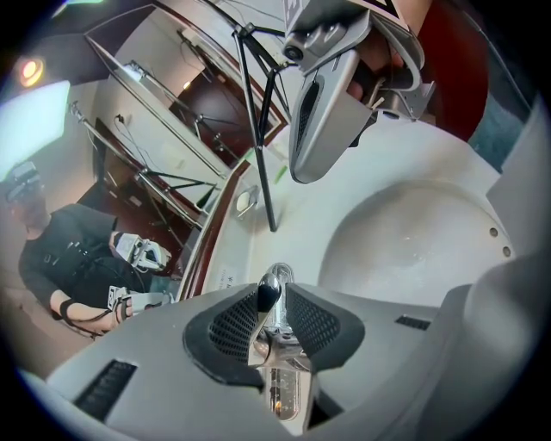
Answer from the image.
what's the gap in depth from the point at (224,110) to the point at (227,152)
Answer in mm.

Approx. 139 mm

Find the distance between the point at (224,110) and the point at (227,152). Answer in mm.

Approx. 229 mm

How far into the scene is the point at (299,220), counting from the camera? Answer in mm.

Approx. 294 mm

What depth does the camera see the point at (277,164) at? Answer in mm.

Approx. 483 mm

